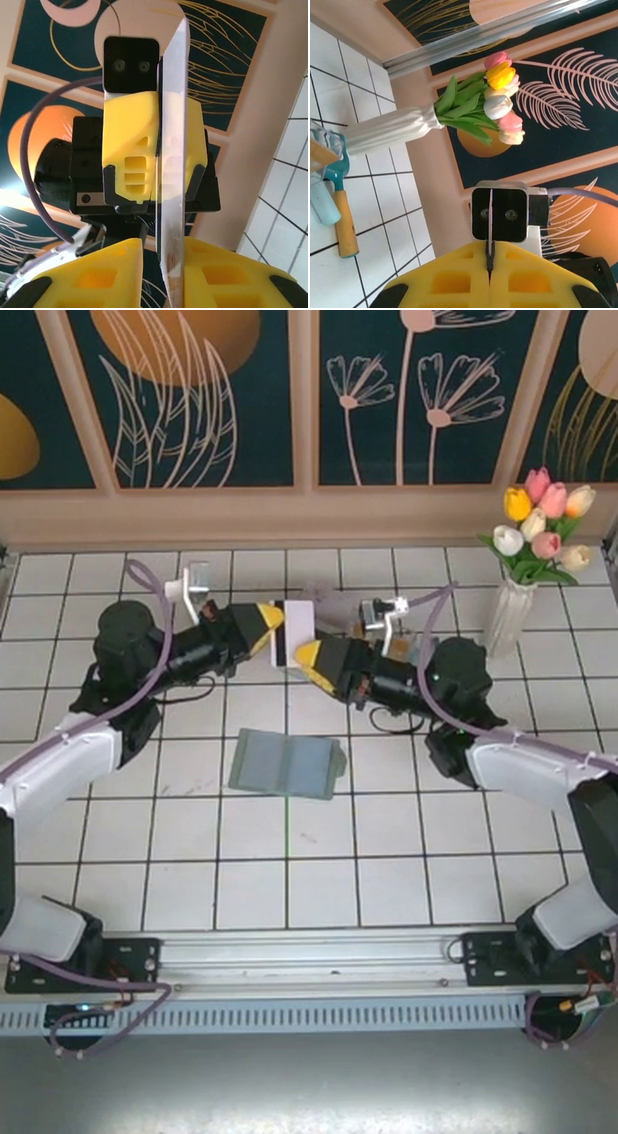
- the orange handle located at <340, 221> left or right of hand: Left
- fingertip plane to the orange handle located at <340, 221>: 240 mm
